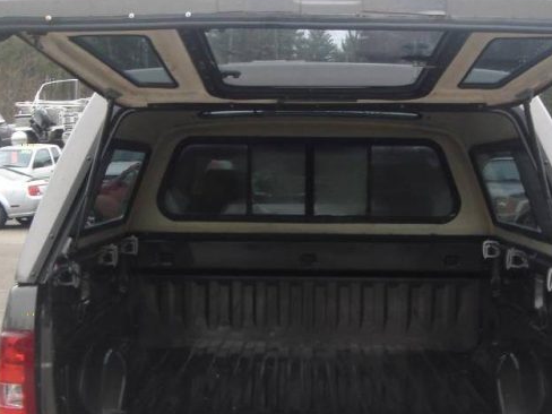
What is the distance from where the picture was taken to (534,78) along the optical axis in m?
3.41

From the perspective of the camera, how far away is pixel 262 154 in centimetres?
490

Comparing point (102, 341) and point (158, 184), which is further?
point (158, 184)

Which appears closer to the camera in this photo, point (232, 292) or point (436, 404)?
point (436, 404)

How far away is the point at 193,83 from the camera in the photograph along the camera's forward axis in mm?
3694

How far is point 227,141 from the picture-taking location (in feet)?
16.1

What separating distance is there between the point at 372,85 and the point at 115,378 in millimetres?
1774

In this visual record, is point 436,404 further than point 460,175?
No

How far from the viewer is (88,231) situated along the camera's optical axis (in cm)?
401

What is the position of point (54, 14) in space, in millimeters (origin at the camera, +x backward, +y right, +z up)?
(-2516, -627, 546)

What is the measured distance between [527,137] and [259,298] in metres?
1.83

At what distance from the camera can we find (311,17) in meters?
2.48

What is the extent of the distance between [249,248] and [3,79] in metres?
44.7

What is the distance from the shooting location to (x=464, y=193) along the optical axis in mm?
4844

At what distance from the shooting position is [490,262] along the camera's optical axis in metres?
4.69

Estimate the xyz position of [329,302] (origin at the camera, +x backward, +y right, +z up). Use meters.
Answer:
(-4.88, 0.30, -0.53)

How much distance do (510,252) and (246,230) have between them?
57.2 inches

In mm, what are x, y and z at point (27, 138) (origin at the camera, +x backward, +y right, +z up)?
(-31763, -8962, 2470)

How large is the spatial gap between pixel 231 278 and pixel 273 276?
0.23 m

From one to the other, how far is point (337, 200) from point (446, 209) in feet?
1.96

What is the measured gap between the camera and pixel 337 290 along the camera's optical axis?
16.0 ft
